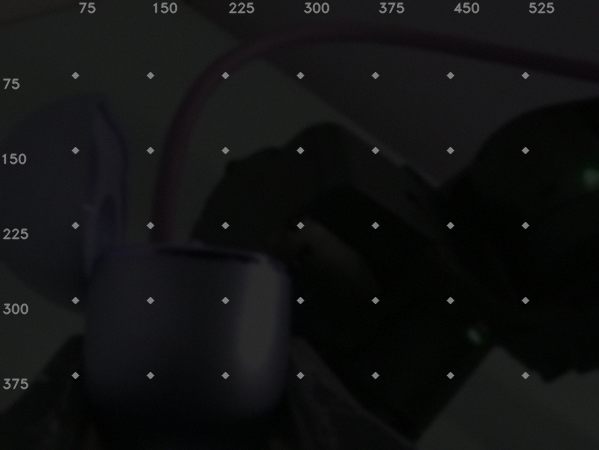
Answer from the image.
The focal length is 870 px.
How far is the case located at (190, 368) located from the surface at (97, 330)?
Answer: 1.4 cm
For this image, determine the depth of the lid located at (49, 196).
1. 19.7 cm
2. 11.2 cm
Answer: 2
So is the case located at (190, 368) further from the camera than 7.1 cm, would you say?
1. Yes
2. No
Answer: 1
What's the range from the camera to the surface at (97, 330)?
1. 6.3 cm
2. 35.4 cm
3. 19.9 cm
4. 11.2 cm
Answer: 4
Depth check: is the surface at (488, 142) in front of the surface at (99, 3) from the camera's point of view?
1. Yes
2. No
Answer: 1
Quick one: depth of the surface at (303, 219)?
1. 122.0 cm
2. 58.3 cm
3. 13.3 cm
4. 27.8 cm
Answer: 4
